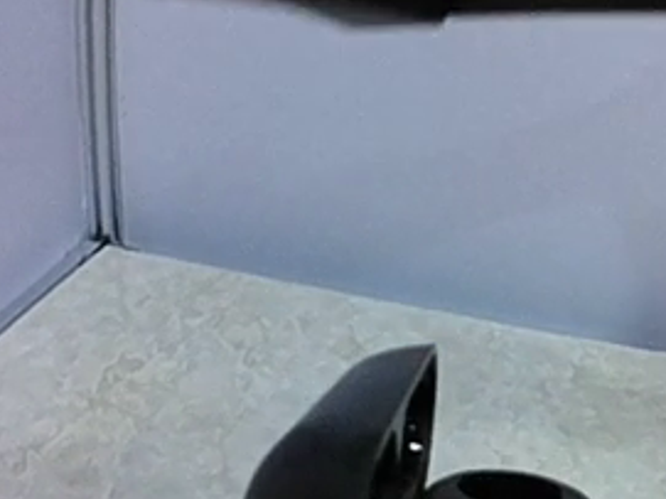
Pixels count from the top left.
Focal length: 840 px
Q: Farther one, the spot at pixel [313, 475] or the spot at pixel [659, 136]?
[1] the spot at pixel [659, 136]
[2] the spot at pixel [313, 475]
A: [1] the spot at pixel [659, 136]
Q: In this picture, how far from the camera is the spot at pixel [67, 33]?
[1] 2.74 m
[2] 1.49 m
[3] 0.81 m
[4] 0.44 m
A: [3] 0.81 m
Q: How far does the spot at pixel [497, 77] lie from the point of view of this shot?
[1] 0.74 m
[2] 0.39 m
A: [1] 0.74 m
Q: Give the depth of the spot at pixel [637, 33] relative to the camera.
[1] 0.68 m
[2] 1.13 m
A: [1] 0.68 m
